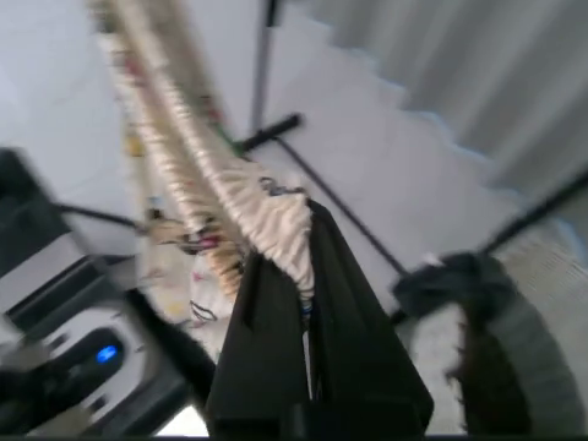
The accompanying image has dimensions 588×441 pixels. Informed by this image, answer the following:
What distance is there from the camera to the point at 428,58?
137.6cm

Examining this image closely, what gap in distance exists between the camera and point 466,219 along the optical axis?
4.417 feet

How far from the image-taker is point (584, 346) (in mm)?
773

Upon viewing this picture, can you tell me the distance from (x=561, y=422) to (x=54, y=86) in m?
1.712

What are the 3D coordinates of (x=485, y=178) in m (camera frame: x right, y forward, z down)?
(0.659, 1.425, -0.147)

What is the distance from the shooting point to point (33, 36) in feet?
4.709

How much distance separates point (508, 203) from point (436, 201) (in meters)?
0.260

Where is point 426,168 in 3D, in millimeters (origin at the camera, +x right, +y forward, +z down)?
(460, 1426, -182)

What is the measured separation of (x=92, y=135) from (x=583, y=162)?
149.6 cm

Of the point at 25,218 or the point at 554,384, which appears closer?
the point at 25,218

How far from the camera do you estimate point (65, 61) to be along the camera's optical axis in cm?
139.7

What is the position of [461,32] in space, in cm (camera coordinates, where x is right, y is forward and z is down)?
(51.5, 126.7, -58.4)

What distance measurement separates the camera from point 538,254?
2.683ft

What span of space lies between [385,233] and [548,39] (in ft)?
2.208

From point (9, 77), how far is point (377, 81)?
4.525ft

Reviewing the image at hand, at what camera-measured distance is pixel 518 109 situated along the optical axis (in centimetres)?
128.1

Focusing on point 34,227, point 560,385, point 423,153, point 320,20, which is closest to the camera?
point 34,227

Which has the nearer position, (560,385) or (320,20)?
(560,385)

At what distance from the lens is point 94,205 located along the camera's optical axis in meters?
1.143

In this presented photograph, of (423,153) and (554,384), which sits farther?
(423,153)

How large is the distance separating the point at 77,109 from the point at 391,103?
1.148m

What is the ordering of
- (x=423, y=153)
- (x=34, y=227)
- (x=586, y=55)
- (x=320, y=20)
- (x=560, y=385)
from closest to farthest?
1. (x=34, y=227)
2. (x=560, y=385)
3. (x=586, y=55)
4. (x=423, y=153)
5. (x=320, y=20)

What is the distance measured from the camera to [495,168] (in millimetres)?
1391
